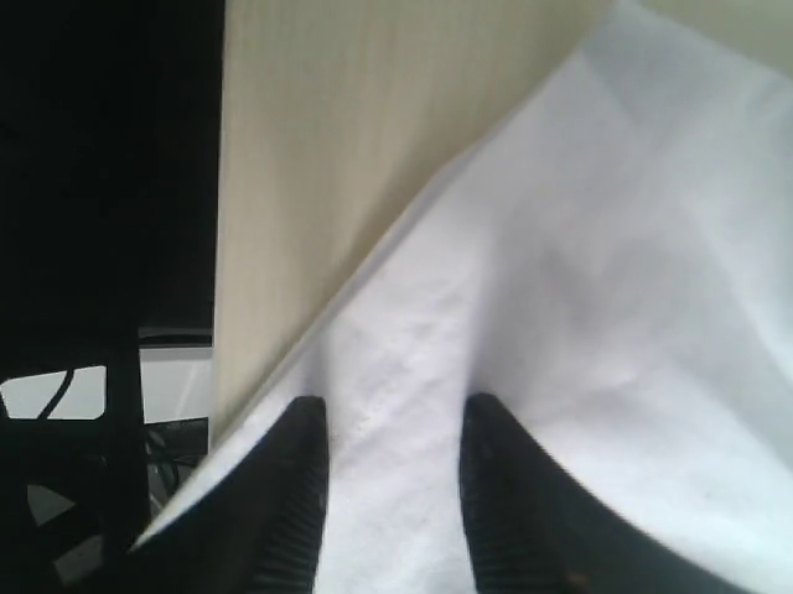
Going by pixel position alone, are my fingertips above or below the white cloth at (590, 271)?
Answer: Below.
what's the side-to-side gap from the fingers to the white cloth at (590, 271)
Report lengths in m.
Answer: 0.034m right.
